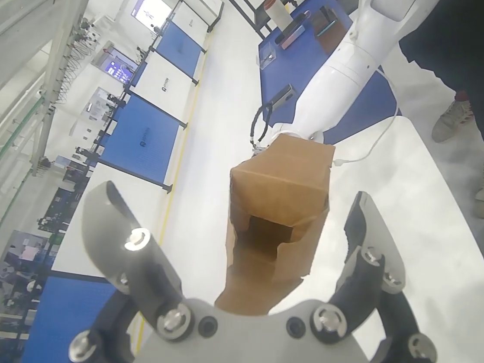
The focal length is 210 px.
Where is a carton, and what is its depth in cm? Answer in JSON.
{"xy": [284, 180], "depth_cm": 16.0}
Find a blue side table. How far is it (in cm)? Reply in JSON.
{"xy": [296, 65], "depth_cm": 80.6}
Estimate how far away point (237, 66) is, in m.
3.528
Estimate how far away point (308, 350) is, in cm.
5.3
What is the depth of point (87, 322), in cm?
214.6
